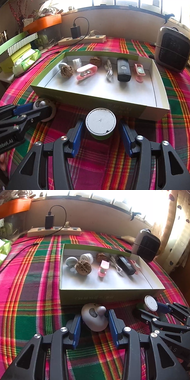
Query: Any idea how far the box at (x=158, y=87) is from the spot at (x=139, y=103)?
Result: about 5.0 centimetres
Query: How far is the spot at (x=128, y=88) from where the picture was taken?
Result: about 16.3 centimetres
Query: Okay, the shallow green cardboard tray at (x=158, y=109) versus the box at (x=158, y=87): which one's closer to the camera?
Result: the shallow green cardboard tray
Query: Guess how far the white-lidded green tub at (x=100, y=123) is from the lens.
Result: about 9.5 centimetres
Query: Is the spot at (x=77, y=92) nearer the camera than the spot at (x=165, y=113) is? (Y/N)
Result: N
